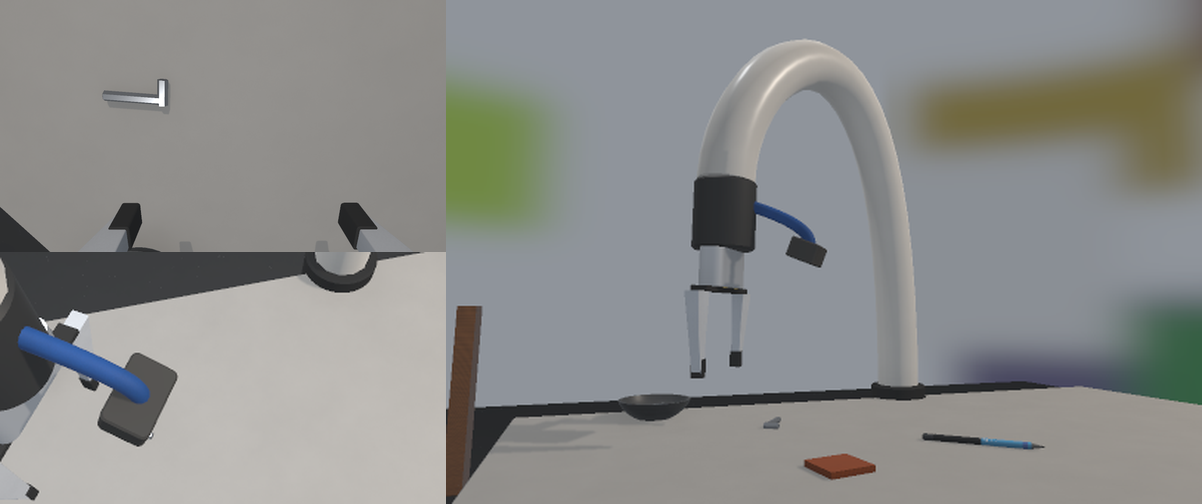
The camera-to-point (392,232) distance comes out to 236mm.
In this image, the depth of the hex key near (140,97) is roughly 190mm.
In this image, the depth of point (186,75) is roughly 191mm.
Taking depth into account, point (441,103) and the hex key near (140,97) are 211mm apart.
